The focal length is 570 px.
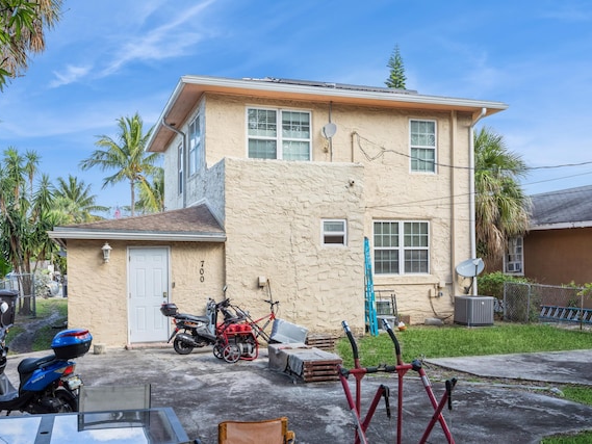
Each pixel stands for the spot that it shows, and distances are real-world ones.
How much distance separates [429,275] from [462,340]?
3427 millimetres

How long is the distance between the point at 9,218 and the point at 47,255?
10.6 feet

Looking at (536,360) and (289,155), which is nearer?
(536,360)

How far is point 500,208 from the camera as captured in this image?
18.4 meters

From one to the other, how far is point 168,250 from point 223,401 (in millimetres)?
5718

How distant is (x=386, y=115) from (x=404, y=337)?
626cm

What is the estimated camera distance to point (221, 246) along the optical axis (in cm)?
1314

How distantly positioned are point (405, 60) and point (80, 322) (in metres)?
32.6

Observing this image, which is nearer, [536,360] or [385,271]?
[536,360]

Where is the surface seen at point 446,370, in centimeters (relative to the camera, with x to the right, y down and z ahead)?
(258, 255, 983)

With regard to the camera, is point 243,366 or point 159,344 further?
point 159,344

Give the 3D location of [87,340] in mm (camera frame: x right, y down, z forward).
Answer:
(-2416, 1377, 6641)

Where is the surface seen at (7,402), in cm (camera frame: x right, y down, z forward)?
(-327, 206, 649)

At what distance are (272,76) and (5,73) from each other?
40.1 ft

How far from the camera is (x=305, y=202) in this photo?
45.3ft

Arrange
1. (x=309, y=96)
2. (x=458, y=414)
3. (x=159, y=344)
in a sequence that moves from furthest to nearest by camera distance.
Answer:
(x=309, y=96)
(x=159, y=344)
(x=458, y=414)

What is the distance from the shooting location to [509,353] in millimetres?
11668

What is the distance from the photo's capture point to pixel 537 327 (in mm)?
15738

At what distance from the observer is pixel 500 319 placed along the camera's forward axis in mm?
17759

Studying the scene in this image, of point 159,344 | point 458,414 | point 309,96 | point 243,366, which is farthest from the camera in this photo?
point 309,96

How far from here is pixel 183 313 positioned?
12.4 metres

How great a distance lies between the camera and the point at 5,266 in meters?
18.4

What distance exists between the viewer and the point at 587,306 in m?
17.8
